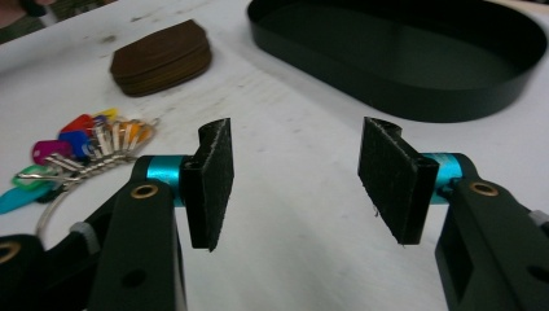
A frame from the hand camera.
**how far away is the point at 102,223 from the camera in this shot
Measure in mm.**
73

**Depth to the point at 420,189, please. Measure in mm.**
78

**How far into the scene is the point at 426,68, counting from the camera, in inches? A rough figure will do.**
10

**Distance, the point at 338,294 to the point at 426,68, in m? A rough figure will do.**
0.21

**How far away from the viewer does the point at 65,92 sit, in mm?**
320

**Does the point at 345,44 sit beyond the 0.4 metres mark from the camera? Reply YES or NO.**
NO

